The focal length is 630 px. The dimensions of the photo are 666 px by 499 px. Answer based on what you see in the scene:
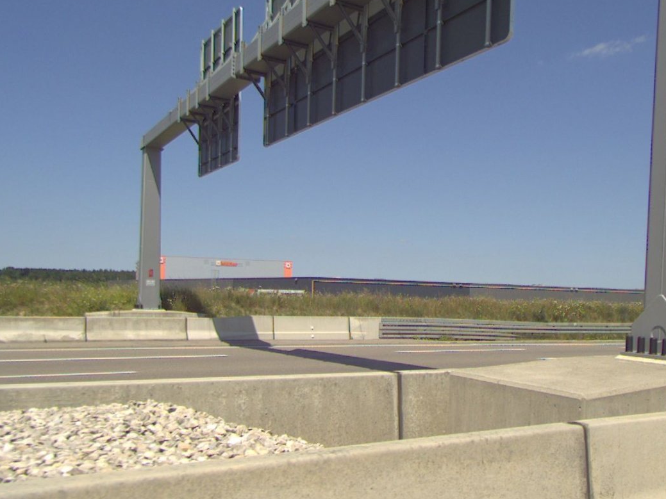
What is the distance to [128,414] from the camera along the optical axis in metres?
3.84

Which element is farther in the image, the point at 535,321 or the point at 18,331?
the point at 535,321

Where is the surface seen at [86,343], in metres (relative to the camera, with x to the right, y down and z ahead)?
(-7.72, 2.84, 19.71)

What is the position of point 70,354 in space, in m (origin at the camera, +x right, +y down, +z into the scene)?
(-6.49, 2.51, 15.49)

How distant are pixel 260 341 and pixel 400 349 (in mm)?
5666

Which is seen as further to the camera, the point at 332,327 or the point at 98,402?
the point at 332,327

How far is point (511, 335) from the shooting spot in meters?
29.4

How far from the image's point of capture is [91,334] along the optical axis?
70.8 feet

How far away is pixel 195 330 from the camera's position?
23482 millimetres

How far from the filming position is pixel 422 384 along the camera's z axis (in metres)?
6.07

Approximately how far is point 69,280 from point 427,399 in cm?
2264

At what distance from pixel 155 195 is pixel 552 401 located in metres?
22.6

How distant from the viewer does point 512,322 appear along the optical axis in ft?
101

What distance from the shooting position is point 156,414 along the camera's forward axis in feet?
12.4

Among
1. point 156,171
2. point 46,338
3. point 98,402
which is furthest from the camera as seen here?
point 156,171

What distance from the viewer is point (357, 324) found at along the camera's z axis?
26888mm

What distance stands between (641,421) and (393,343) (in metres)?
18.3

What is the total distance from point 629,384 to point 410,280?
75.3 m

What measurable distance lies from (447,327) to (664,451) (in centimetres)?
2515

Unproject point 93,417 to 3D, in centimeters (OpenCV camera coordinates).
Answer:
(-142, 96, 369)

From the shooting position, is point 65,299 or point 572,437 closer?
point 572,437

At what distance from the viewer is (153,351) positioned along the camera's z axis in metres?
16.9

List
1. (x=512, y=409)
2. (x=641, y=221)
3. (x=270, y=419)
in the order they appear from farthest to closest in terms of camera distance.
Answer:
(x=641, y=221) > (x=270, y=419) > (x=512, y=409)
